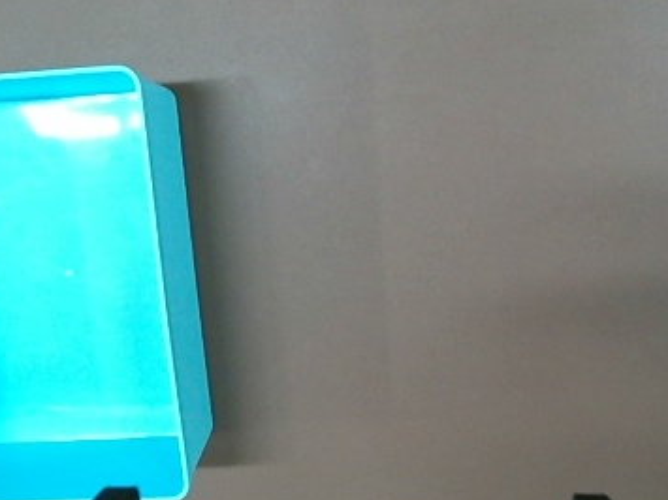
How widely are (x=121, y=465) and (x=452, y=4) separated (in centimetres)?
45.8

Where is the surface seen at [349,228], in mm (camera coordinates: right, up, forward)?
(13, 18, 608)

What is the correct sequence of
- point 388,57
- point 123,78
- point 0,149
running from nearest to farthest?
point 123,78
point 388,57
point 0,149

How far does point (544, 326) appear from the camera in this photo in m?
0.602

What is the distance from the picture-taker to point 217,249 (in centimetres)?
62.3

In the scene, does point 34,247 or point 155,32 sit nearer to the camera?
point 155,32

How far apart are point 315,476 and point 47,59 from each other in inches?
16.39

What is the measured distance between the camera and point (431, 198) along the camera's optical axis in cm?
59.6

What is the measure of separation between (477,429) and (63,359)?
0.365 metres

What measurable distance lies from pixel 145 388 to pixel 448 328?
0.881 ft

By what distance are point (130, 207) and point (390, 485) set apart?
12.91 inches

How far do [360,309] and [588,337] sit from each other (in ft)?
0.638

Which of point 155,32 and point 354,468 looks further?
point 354,468

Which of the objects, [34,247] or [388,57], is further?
[34,247]

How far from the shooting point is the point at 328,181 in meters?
0.603

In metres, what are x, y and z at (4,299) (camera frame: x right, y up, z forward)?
(-0.281, -0.043, 0.652)

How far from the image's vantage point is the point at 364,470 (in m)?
0.641

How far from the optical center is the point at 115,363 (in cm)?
65.0

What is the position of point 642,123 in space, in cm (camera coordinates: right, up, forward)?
(24.8, 10.2, 56.7)

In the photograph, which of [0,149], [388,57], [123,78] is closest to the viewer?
[123,78]

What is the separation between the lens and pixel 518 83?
1.881ft

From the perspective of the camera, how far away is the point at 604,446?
61.3cm

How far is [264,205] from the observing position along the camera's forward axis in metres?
0.613
